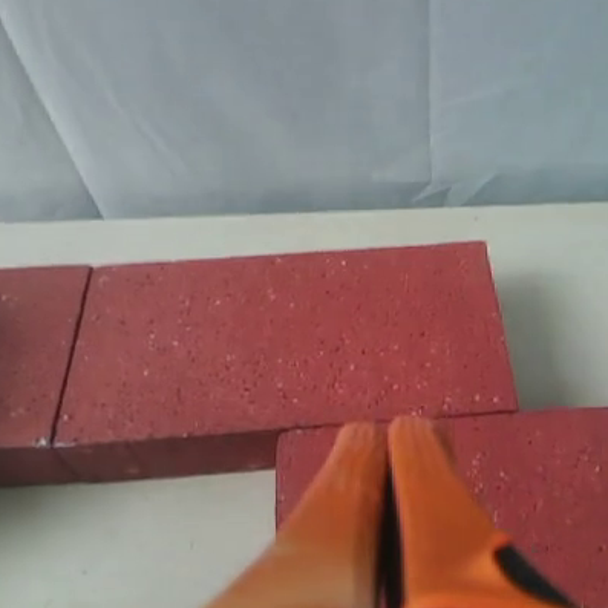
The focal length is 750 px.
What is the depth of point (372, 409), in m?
0.388
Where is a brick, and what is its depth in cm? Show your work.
Position in the image: (204, 357)
Opposite edges: (71, 375), (504, 345)
Size in the image = sqrt((504 - 71)**2 + (375 - 345)**2) = 434 px
Physical size ~ 23.2 cm
Depth = focal length * physical size / size in the image = 750 * 23.2 / 434 = 40.1 cm
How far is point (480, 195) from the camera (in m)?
0.549
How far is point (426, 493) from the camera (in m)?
0.091
